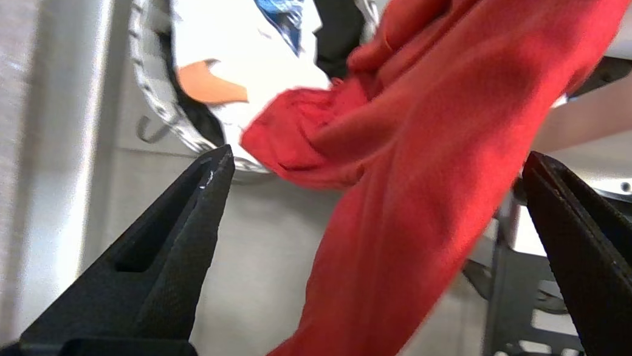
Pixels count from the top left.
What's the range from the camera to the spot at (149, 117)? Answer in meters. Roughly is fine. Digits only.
0.96

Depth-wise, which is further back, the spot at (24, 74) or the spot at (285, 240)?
spot at (285, 240)

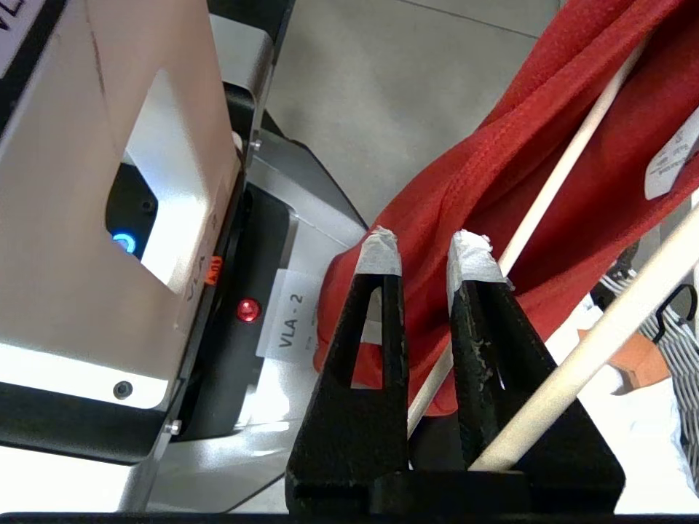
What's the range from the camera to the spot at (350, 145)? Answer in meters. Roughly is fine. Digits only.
0.84

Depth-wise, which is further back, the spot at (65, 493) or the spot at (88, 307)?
spot at (65, 493)

